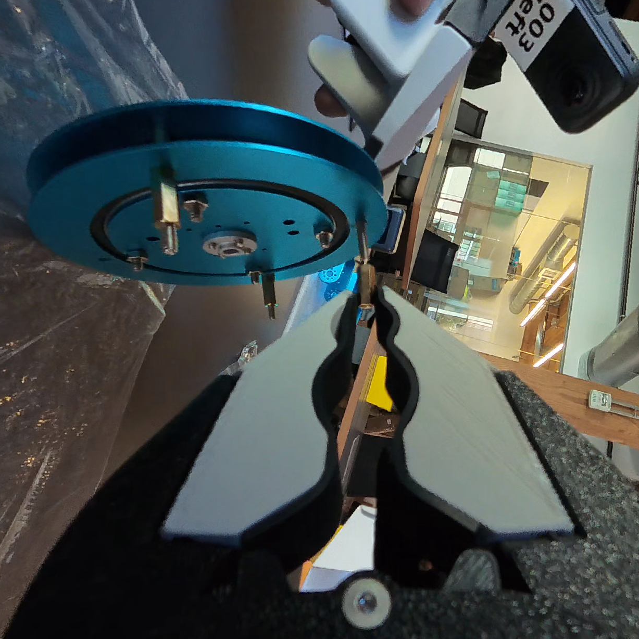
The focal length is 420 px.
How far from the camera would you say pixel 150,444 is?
Looking through the camera, pixel 150,444 is about 3.2 in away.

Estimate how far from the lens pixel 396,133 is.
The depth of pixel 396,133 is 6.1 in.

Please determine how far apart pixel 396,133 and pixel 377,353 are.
The direct distance between pixel 396,133 and pixel 377,353 works out to 56.2 in.

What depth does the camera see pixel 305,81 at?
In this image, the depth of pixel 305,81 is roughly 13.7 in.

